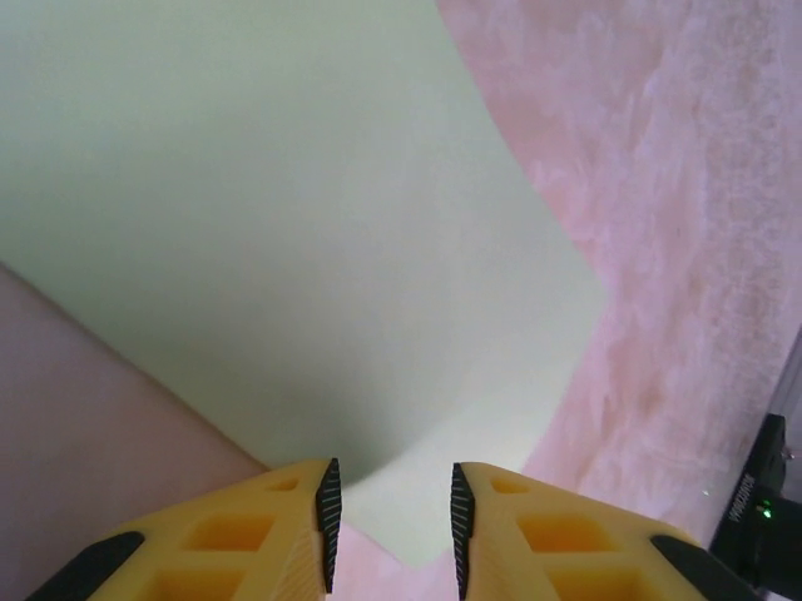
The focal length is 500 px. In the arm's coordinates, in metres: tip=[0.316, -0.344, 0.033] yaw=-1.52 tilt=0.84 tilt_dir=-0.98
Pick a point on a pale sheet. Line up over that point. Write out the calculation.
Pale sheet: pixel (271, 194)
Spot straight below the gripper: (347, 462)
Offset right in the picture ≈ -0.017 m
Offset up in the picture ≈ 0.055 m
Picture right, in the arm's axes = (cos(yaw), sin(yaw)) = (cos(-1.52), sin(-1.52)) = (0.051, -0.999)
Picture up, in the arm's axes = (-sin(yaw), cos(yaw)) = (0.999, 0.051)
Move = offset right × picture right + offset up × picture up = -0.017 × (0.051, -0.999) + 0.055 × (0.999, 0.051) = (0.054, 0.020) m
New position = tip + move = (0.316, -0.344) + (0.054, 0.020) = (0.370, -0.324) m
Distance to move = √(0.054² + 0.020²) = 0.058 m
Lined up before the move (within 0.02 m)? 0.058 ≥ 0.02, so no
